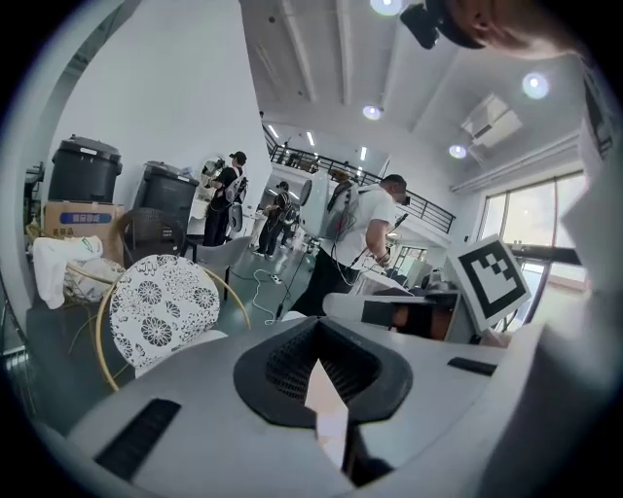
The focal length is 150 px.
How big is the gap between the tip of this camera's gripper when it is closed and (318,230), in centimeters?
76.6

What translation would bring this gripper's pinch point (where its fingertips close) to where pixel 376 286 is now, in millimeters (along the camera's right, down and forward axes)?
(705, 403, 1488)

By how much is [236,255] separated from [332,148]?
5916 mm

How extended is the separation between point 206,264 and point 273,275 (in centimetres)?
153.2

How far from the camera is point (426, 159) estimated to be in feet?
13.394

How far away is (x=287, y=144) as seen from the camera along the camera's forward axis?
5.478 meters

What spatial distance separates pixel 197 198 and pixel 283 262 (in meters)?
2.139

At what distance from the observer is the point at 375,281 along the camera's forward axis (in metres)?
1.609

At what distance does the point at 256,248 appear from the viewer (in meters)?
3.318

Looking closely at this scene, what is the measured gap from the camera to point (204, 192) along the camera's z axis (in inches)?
77.23

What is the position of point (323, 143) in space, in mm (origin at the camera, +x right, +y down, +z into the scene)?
(367, -4153, 5169)

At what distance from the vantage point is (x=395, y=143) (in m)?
4.210

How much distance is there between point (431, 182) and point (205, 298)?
6548 millimetres

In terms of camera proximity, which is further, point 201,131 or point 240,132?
point 240,132

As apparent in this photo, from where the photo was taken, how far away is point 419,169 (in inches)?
168.52

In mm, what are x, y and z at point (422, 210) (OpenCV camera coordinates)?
(3865, -1305, 4481)

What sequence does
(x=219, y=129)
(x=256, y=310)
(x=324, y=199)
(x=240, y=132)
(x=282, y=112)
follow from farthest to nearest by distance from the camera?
(x=282, y=112) > (x=240, y=132) > (x=219, y=129) > (x=256, y=310) > (x=324, y=199)

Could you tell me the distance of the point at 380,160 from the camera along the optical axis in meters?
4.818

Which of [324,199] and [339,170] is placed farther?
[339,170]

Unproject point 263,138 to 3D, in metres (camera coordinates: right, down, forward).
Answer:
(-1.094, -2.328, 2.639)

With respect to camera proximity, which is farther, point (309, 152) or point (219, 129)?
point (309, 152)

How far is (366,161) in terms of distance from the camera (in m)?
5.016

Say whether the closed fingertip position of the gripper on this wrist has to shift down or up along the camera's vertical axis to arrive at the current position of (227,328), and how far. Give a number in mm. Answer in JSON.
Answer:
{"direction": "down", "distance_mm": 638}

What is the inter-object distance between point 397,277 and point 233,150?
4.784 meters

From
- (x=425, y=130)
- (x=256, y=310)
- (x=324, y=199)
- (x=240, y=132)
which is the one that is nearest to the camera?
(x=324, y=199)

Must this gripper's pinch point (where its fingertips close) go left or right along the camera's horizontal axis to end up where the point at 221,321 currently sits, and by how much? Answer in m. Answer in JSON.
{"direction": "left", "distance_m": 0.821}

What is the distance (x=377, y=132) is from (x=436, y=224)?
396.8 cm
